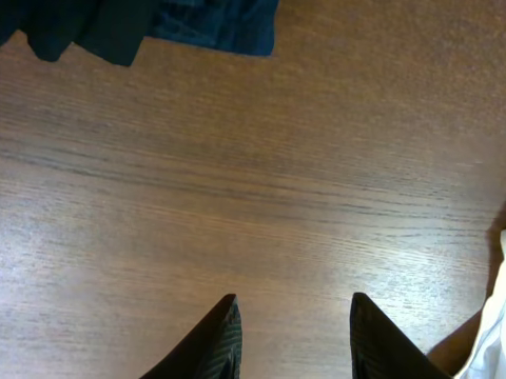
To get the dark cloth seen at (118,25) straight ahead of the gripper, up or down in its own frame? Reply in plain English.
In the gripper's frame, the vertical direction toward the dark cloth seen at (118,25) is up.
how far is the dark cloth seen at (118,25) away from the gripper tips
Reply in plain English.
The gap between the jaw tips and the dark cloth seen at (118,25) is about 5.4 inches.
